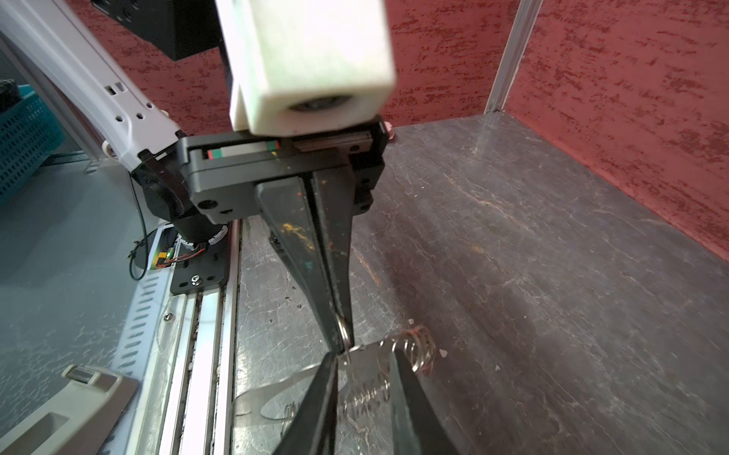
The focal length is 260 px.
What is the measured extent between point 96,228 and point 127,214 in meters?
0.044

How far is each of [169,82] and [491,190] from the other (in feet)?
2.233

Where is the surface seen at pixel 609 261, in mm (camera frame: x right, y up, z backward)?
(377, -54, -384)

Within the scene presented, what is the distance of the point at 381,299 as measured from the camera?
34.3cm

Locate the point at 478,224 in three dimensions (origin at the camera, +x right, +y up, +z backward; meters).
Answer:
(0.202, -0.002, -0.437)

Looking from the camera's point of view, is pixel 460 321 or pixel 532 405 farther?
pixel 460 321

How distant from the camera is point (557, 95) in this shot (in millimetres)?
608

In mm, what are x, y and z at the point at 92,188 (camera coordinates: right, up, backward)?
(-516, 62, -492)

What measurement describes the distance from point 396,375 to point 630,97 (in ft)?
2.252

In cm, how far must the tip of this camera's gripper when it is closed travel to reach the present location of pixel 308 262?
4.5

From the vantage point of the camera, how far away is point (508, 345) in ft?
0.999

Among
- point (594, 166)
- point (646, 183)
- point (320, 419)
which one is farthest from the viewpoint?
point (594, 166)

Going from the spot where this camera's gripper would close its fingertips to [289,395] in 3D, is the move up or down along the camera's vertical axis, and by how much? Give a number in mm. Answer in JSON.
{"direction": "down", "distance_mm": 120}

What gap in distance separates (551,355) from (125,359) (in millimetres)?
491

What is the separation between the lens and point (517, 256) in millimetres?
391

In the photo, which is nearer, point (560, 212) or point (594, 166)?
point (560, 212)

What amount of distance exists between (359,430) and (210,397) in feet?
0.525

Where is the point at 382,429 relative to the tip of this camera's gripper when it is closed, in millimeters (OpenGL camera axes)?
(21, -138, -155)

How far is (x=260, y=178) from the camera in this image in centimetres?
11.2

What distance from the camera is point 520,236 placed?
1.371ft

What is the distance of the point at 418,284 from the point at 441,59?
1.870 feet

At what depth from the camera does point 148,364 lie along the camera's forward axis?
289mm

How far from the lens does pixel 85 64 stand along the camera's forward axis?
25.1 centimetres

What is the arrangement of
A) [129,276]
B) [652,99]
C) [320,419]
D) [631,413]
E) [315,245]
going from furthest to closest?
[652,99] → [129,276] → [631,413] → [315,245] → [320,419]

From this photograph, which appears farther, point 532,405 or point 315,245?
point 532,405

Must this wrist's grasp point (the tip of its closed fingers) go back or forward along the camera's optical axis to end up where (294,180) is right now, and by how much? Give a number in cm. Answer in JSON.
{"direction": "forward", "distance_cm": 2.0}

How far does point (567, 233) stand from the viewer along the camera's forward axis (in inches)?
16.65
